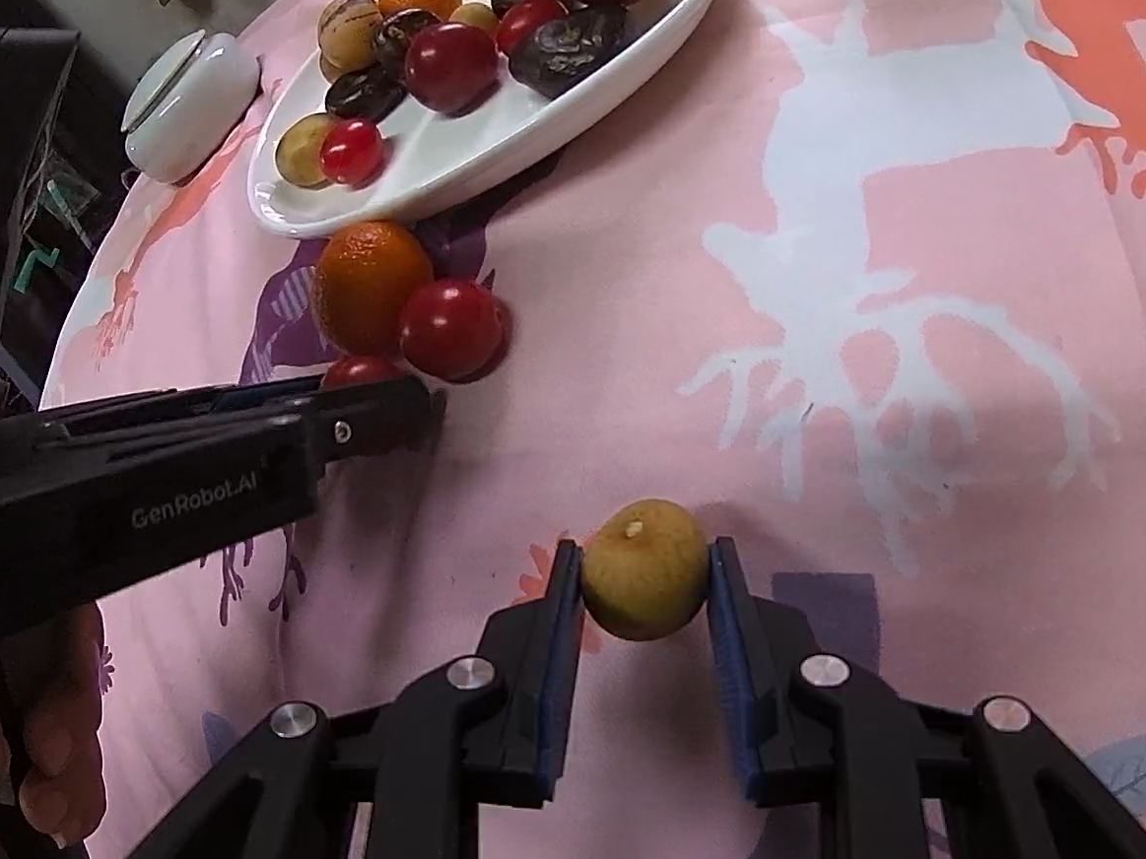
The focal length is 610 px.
1. The small yellow fruit at pixel x=643, y=563 is fixed in place. Closer to the camera or farther from it: which way does the orange at pixel x=370, y=270 have to go to reach it?
closer
2. Relative position in the image: is the orange at pixel x=370, y=270 right or left of the small yellow fruit at pixel x=643, y=563?
left
3. Which side of the image would the red tomato at pixel x=451, y=324 move toward on its way to the small yellow fruit at pixel x=643, y=563, the left or the right?
right
4. Which direction on screen, down or up, brings the small yellow fruit at pixel x=643, y=563 to the white oval plate at pixel x=424, y=150?
up
5. Is the measured width of the small yellow fruit at pixel x=643, y=563 above 0.4 inches?
yes
6. I need the small yellow fruit at pixel x=643, y=563 at the white oval plate at pixel x=424, y=150. Do I move it left or right in the picture?
left
7. Up or down in the image: which way must the red tomato at pixel x=451, y=324 move to reach the small yellow fruit at pixel x=643, y=563?
down
